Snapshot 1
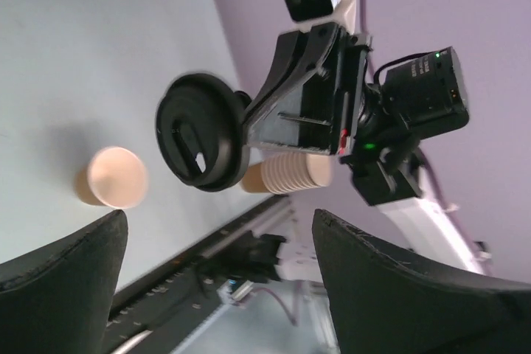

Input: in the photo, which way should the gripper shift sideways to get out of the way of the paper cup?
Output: right
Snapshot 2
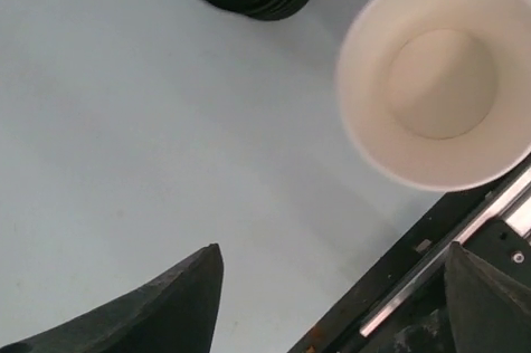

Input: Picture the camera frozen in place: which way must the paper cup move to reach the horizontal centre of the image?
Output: left
